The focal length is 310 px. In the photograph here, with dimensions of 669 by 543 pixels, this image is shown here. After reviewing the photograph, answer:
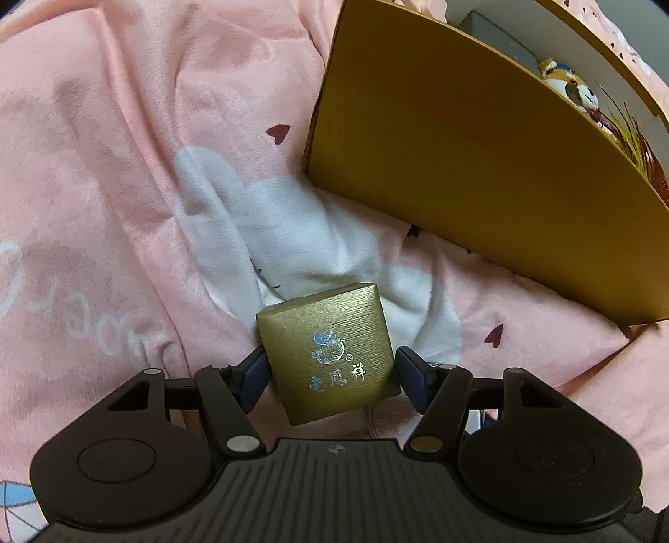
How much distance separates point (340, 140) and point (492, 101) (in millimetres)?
67

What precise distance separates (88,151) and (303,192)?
108 mm

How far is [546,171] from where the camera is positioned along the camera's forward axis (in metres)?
0.095

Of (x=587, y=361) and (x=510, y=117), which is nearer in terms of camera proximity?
(x=510, y=117)

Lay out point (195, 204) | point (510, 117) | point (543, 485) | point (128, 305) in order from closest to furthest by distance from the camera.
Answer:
point (543, 485) < point (510, 117) < point (128, 305) < point (195, 204)

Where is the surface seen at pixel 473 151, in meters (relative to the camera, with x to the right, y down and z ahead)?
(0.052, -0.049, 0.104)

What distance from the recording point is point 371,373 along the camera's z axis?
5.30 inches

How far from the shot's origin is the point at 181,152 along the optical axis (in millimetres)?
124

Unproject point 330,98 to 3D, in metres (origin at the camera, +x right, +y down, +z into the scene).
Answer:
(-0.002, -0.068, 0.104)

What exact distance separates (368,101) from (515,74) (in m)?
0.053

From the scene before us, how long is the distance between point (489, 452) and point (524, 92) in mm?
100

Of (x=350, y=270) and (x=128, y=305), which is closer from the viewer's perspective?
(x=128, y=305)

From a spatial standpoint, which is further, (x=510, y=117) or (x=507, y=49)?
(x=507, y=49)

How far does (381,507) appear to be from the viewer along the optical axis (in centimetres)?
4.3

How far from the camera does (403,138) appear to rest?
112 mm

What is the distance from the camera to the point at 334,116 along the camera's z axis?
0.370 feet

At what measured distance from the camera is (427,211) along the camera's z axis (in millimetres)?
154

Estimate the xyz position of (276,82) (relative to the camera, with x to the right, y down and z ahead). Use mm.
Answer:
(-33, -109, 145)

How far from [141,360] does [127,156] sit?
3.65 inches

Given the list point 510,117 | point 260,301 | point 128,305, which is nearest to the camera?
point 510,117

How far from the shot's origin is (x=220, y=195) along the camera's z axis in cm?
13.7

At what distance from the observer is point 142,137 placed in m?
0.115
